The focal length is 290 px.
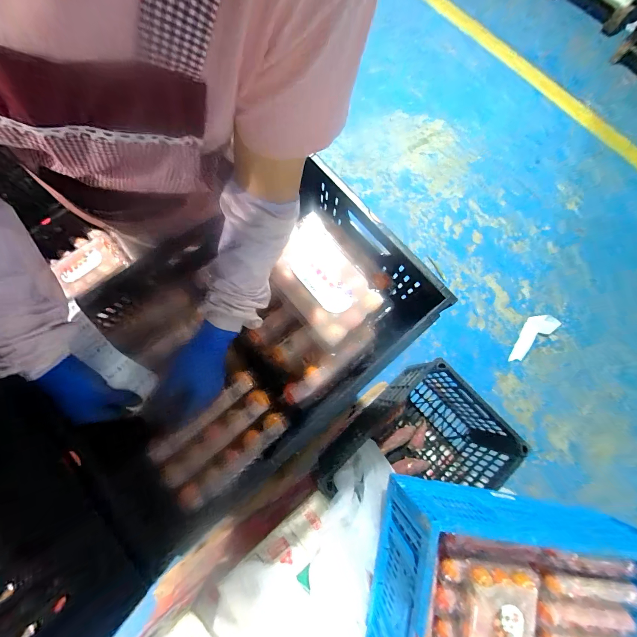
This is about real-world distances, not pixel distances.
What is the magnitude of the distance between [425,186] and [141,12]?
170.2 cm

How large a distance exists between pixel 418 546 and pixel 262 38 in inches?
29.83

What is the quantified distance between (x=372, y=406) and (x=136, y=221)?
894 mm

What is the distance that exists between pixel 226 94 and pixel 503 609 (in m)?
0.881

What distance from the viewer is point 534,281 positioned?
1641 millimetres

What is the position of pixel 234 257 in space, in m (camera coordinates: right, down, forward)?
(-0.116, -0.085, 0.409)

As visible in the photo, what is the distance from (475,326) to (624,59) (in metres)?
1.677

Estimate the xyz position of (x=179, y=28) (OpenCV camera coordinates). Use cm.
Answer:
(-8.4, -17.5, 17.7)

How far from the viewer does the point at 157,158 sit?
0.865ft

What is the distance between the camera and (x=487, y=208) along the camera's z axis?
66.56 inches

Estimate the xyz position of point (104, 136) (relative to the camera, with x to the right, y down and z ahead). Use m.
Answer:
(-0.162, -0.138, 0.223)

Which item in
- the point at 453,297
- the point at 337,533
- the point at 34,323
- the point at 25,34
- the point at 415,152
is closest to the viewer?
the point at 25,34

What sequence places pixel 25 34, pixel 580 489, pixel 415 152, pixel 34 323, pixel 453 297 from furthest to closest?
pixel 415 152 → pixel 580 489 → pixel 453 297 → pixel 34 323 → pixel 25 34

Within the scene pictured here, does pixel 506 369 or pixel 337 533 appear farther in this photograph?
pixel 506 369

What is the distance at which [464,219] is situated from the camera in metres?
1.587

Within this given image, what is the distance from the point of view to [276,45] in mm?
193

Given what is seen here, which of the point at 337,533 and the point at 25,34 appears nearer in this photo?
the point at 25,34

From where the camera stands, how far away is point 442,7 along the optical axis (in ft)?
6.342

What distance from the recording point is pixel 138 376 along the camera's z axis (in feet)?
1.543

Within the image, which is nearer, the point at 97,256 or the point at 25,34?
the point at 25,34

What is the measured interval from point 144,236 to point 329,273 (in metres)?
0.301

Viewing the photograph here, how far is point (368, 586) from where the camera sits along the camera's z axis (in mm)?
699

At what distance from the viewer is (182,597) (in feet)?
2.610
